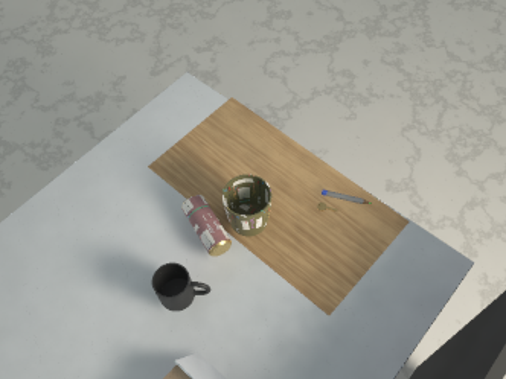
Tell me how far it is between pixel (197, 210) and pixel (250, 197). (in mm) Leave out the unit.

122

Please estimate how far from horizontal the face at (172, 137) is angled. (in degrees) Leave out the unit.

0

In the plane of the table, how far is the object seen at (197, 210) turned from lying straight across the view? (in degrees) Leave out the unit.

60

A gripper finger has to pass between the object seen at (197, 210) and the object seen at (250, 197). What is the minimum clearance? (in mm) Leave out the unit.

18

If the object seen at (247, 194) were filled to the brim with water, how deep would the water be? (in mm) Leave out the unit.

102

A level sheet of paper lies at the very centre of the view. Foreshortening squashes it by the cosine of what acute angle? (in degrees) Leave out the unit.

31

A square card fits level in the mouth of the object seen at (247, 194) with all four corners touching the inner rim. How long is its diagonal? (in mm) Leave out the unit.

93

